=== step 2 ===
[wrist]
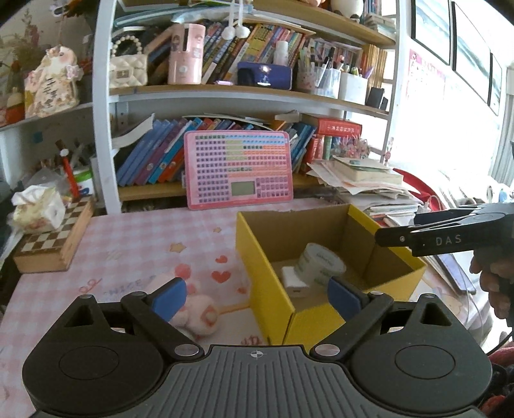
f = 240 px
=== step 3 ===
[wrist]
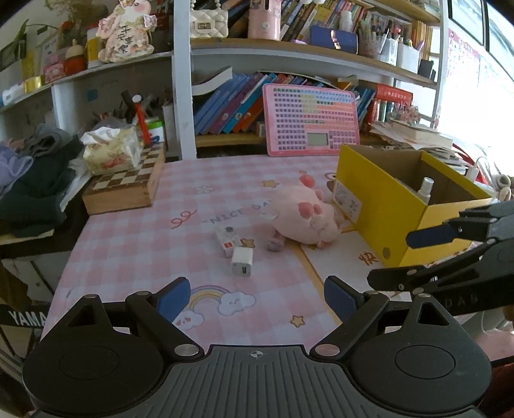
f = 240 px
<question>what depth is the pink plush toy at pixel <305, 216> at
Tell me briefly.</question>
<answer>The camera is 29.6 centimetres from the pink plush toy at pixel <305, 216>.</answer>
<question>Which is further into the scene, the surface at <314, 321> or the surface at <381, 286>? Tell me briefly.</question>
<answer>The surface at <314, 321>, I'd say.</answer>
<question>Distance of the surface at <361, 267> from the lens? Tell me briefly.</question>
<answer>About 31.8 centimetres.</answer>
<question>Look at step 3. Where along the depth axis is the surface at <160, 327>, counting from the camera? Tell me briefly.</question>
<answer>Roughly 6.9 centimetres from the viewpoint.</answer>
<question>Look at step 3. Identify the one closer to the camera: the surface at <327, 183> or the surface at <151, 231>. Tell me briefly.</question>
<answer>The surface at <151, 231> is in front.</answer>
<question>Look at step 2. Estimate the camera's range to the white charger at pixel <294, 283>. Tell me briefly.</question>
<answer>Estimated at 38.6 centimetres.</answer>
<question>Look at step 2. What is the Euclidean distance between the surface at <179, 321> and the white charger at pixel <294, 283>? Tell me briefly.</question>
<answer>They're about 19.8 centimetres apart.</answer>
